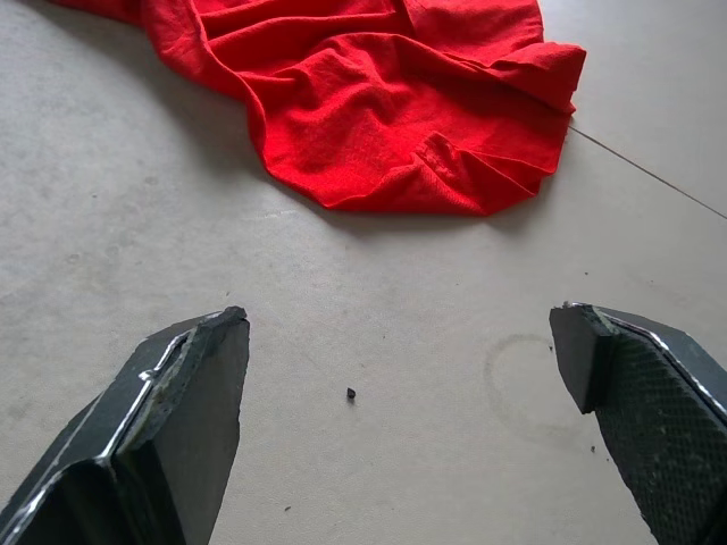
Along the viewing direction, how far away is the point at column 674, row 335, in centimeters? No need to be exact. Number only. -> 7
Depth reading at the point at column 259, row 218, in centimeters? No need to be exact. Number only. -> 22
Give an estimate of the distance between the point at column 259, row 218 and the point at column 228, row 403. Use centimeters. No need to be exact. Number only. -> 15
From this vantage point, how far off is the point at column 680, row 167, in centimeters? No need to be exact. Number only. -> 26
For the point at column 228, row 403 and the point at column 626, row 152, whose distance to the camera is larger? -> point at column 626, row 152
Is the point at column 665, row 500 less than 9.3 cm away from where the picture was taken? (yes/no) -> yes
